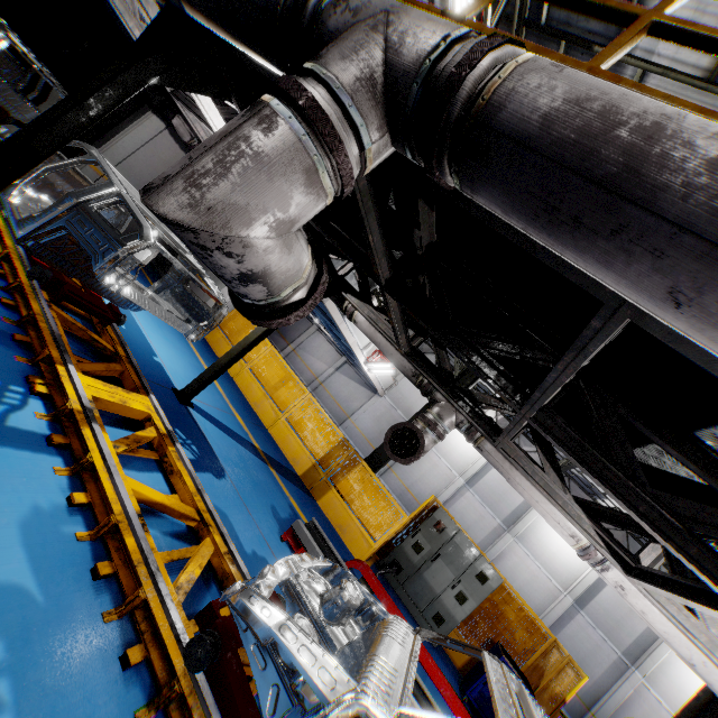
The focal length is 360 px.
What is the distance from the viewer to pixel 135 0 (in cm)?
412

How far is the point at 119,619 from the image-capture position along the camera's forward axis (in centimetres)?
262

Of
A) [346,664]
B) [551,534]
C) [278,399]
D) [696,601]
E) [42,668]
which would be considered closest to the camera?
[42,668]

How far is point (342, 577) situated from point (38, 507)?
2769 millimetres

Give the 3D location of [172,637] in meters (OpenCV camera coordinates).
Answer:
(-1.35, 2.02, 2.60)

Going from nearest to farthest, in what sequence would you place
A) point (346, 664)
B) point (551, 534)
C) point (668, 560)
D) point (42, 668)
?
point (42, 668) < point (346, 664) < point (668, 560) < point (551, 534)

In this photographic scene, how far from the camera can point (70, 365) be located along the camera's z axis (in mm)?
3861

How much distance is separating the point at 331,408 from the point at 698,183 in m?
26.7

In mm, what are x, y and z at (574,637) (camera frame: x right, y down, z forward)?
(11505, 14852, 19125)

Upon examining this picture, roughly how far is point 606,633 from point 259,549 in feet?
76.4

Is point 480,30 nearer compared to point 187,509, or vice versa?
point 480,30

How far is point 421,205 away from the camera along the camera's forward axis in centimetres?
351

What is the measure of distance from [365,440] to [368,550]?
17438 millimetres

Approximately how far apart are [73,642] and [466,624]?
30.3 ft

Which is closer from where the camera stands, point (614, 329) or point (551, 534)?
point (614, 329)

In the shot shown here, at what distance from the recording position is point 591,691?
18.2 metres

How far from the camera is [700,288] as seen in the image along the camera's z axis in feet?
3.14

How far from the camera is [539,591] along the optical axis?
20.2 metres

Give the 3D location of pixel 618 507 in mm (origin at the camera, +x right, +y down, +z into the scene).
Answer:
(13904, 7958, 19219)

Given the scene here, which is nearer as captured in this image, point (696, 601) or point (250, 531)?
point (696, 601)

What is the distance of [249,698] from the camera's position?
2.59m

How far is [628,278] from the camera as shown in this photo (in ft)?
3.60

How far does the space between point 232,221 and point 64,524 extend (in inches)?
115
